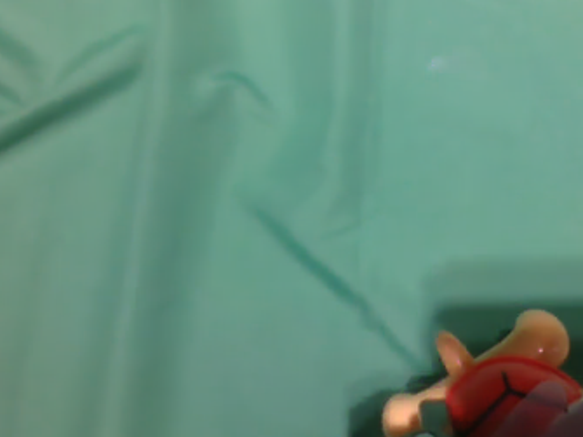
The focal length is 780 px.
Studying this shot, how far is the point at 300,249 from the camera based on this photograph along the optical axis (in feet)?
1.125

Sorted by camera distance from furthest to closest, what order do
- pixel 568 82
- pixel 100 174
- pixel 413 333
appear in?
pixel 100 174 → pixel 413 333 → pixel 568 82

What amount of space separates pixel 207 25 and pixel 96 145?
0.234ft

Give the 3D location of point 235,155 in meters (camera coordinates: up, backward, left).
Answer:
(0.027, -0.345, 0.023)

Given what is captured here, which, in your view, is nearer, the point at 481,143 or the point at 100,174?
the point at 481,143

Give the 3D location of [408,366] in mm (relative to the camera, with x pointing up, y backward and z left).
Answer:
(-64, -337, -50)

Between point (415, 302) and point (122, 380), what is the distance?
135mm

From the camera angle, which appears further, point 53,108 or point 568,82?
point 53,108

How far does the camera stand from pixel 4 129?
365 millimetres

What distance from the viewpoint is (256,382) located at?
0.351m

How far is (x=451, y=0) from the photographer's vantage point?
323 mm

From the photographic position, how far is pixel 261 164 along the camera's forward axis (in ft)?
1.127

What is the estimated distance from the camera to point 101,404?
0.366 metres

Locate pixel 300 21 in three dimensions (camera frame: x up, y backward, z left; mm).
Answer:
(82, -336, -4)

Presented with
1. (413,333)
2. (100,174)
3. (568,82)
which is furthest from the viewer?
(100,174)

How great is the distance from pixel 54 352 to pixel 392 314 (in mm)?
152

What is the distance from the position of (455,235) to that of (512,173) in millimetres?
36

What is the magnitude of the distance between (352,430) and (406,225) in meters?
0.094

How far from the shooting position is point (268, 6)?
13.30 inches

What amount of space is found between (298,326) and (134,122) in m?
0.113

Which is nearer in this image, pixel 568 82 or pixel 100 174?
pixel 568 82

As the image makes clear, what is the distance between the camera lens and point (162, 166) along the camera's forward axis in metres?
0.351

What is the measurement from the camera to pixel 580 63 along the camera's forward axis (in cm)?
31.4
